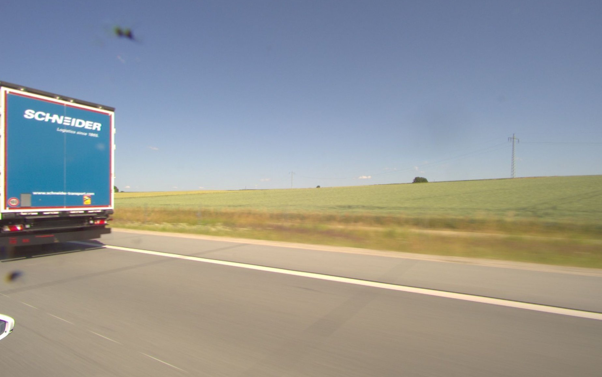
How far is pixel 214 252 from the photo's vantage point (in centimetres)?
870

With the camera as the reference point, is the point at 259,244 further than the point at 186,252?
Yes

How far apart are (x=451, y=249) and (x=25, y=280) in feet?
32.4

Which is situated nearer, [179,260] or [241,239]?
[179,260]

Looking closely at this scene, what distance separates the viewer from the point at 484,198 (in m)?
43.2

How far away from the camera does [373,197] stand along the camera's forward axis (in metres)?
50.3

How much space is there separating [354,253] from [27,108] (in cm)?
805

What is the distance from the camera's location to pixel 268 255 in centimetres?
819

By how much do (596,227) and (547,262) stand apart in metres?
15.0

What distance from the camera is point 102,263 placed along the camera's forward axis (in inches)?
285

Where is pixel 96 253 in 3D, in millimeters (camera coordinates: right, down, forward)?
(-5474, 1661, 8487)

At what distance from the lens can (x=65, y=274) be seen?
20.2 feet

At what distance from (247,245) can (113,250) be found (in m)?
3.65

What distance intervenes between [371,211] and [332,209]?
3.86m

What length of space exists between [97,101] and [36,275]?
162 inches

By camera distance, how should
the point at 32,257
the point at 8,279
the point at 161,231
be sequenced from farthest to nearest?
1. the point at 161,231
2. the point at 32,257
3. the point at 8,279

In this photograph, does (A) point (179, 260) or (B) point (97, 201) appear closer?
(A) point (179, 260)

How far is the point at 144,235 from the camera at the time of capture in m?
12.6

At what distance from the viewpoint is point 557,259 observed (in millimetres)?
8416

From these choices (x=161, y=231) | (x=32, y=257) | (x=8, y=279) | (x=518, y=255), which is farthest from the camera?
(x=161, y=231)

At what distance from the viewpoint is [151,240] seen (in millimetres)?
11020

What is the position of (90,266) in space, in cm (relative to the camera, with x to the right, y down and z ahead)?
(-463, 164, 697)

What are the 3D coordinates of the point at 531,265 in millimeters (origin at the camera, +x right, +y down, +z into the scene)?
(5069, 1623, 7075)
